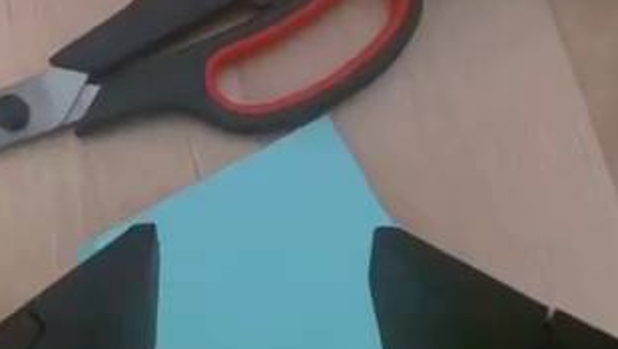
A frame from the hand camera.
Seen from the camera, which is farther off, pixel 373,122 or pixel 178,280? Tell me briefly.
Answer: From the camera's viewpoint, the farther of pixel 373,122 and pixel 178,280 is pixel 373,122.
How far does the camera sit from the red-handled scissors at 164,22 in m? Tell me briefly.
Answer: From the lens, the red-handled scissors at 164,22 is about 0.173 metres away.
the camera and pixel 184,334 more than 0.11 metres apart?
Answer: Yep.
i need the depth for pixel 204,258
Measure in m. Tell me briefly.
Answer: Pixel 204,258 is at a depth of 0.162 metres.
Does pixel 258,68 lie beyond 0.1 metres of the camera?
Answer: Yep.
I want to know how far pixel 367,346 is from the camera. Measure in m. Tell me briefly.
Answer: Measured from the camera, pixel 367,346 is 0.170 metres away.
Say the depth of pixel 178,162. Measure in m. Tell me briefly.
Answer: The estimated depth of pixel 178,162 from the camera is 0.175 metres.
